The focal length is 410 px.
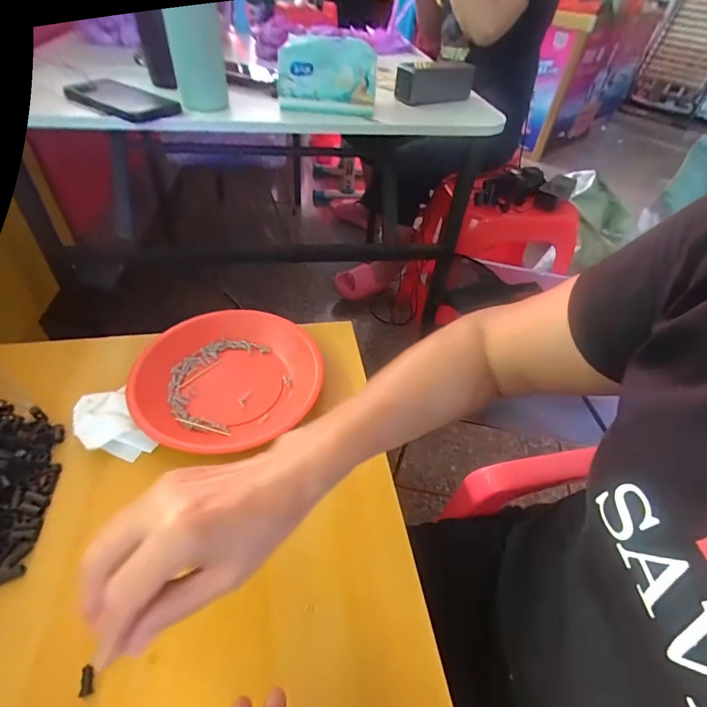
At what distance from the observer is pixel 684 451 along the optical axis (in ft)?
0.582

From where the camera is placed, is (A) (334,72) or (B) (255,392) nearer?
(B) (255,392)

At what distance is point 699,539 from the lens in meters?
0.169

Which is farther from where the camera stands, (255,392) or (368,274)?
(368,274)

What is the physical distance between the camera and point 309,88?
1.969 feet

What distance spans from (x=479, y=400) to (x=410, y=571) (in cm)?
15.3

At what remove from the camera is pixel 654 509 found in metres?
0.186

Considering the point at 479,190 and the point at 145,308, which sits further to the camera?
the point at 145,308

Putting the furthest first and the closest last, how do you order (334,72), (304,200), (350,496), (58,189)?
(304,200) > (58,189) > (334,72) > (350,496)

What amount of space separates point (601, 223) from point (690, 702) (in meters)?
1.534

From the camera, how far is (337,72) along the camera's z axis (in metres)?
0.601

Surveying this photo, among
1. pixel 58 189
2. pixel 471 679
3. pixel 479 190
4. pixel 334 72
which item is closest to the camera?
pixel 471 679

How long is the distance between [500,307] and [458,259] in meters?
0.383

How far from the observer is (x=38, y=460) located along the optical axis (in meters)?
0.364

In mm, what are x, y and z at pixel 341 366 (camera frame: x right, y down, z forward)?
(-15, 16, 504)

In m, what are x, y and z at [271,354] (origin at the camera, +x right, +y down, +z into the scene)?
(-0.098, 0.001, 0.489)

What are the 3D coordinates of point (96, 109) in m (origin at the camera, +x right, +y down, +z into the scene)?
(-0.345, -0.327, 0.546)

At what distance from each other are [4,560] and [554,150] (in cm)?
266.1

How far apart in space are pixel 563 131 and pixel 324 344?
7.666ft

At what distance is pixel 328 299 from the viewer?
1.551 metres

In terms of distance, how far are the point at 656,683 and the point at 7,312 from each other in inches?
40.37

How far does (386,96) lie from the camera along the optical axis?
719 mm

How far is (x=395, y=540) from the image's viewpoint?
34.7cm
